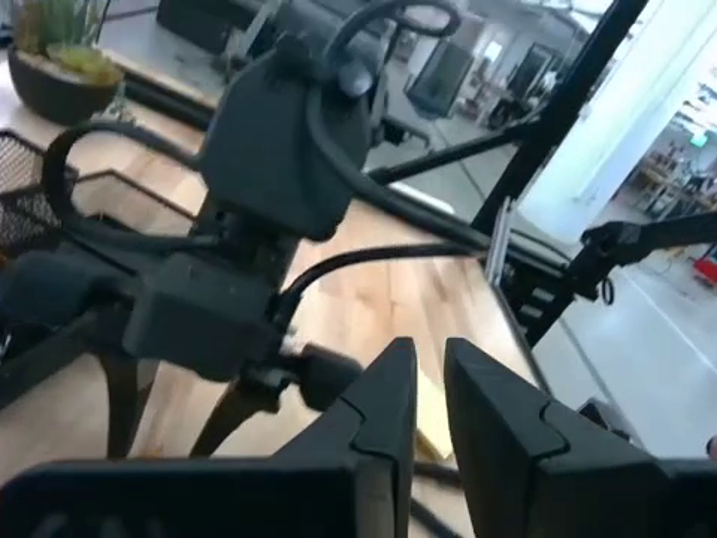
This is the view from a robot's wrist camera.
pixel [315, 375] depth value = 227 mm
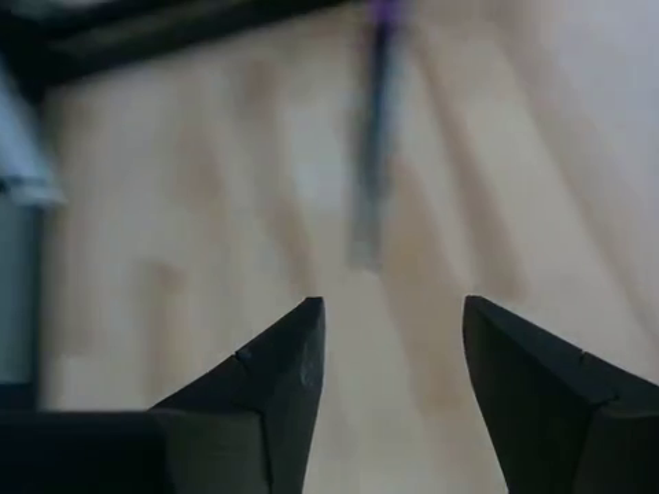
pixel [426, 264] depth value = 293 mm
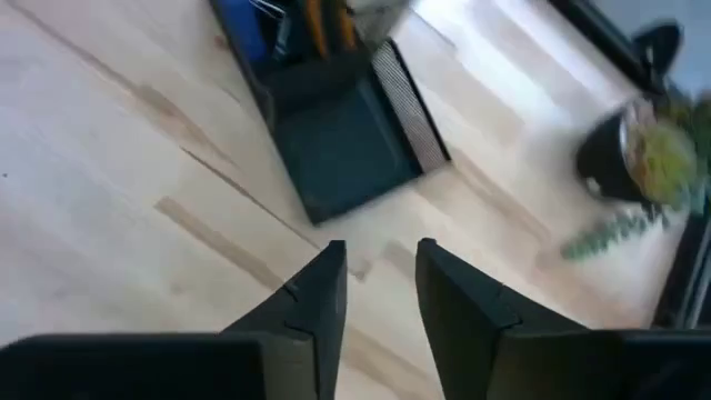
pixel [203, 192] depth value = 266 mm
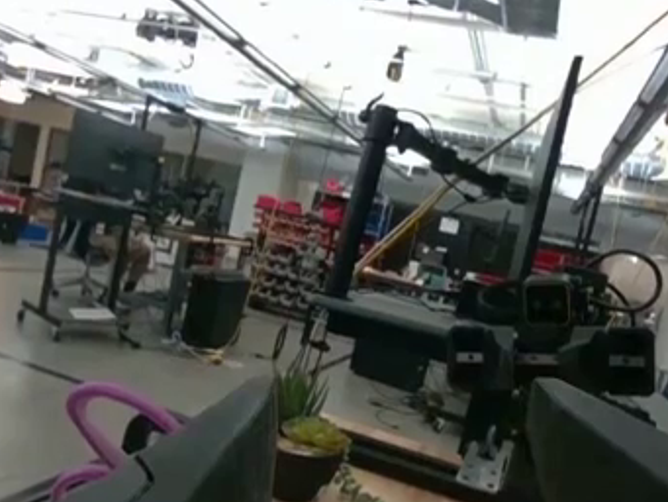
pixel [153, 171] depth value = 4009 mm
